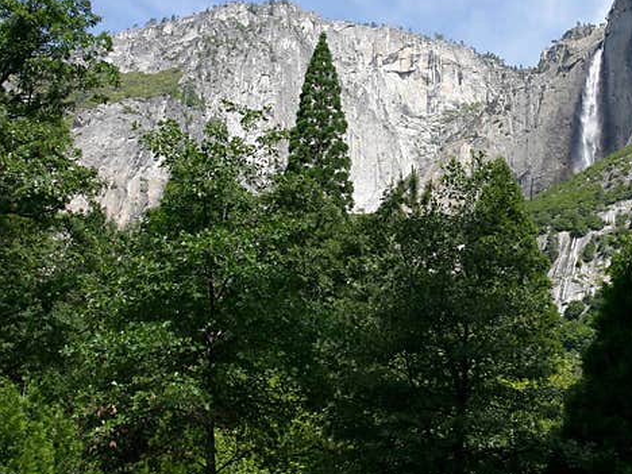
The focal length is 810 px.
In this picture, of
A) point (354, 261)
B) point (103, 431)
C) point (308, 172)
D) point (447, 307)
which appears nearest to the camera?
point (103, 431)

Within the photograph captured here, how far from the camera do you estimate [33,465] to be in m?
17.1

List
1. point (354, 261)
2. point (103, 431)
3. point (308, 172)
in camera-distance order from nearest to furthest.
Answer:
point (103, 431), point (354, 261), point (308, 172)

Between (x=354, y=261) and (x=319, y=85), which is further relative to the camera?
(x=319, y=85)

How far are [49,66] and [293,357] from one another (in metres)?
8.62

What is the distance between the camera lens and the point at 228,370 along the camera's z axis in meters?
13.2

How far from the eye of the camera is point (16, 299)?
17.2m

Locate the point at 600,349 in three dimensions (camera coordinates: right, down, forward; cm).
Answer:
(646, 256, 1792)

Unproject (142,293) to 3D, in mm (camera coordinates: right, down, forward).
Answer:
(-2787, 914, 13531)

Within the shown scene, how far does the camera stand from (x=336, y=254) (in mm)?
31975

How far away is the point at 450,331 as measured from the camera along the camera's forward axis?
15409 millimetres

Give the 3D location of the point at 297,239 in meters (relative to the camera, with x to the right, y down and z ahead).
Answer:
(-0.59, 0.09, 28.18)

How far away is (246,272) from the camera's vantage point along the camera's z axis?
12943mm

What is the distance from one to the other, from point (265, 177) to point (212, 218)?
11.7ft

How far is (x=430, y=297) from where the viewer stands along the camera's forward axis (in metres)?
15.3

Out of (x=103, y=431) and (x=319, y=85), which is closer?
(x=103, y=431)

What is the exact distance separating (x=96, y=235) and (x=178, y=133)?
398 centimetres

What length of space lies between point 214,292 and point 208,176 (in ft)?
7.32

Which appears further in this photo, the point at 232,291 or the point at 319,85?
the point at 319,85

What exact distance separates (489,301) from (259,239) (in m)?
4.47

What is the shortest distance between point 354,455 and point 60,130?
9.06 metres

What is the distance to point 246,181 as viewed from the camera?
15.6 metres

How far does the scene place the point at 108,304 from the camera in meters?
13.5
